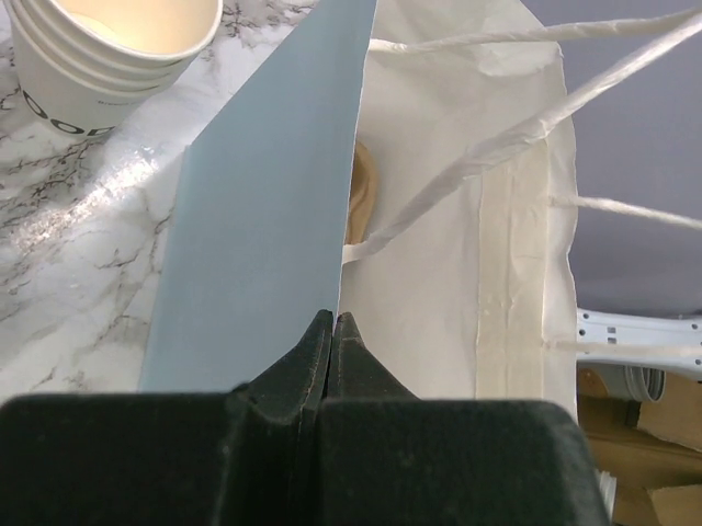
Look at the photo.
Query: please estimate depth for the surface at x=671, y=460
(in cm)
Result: Approximately 59.1 cm
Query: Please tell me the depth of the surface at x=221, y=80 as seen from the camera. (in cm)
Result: Approximately 39.1 cm
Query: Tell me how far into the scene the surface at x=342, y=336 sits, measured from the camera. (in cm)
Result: Approximately 11.7 cm
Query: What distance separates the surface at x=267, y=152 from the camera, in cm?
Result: Approximately 19.8 cm
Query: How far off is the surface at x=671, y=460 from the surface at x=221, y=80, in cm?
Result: Approximately 74.3 cm
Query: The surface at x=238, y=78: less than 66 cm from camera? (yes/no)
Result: Yes
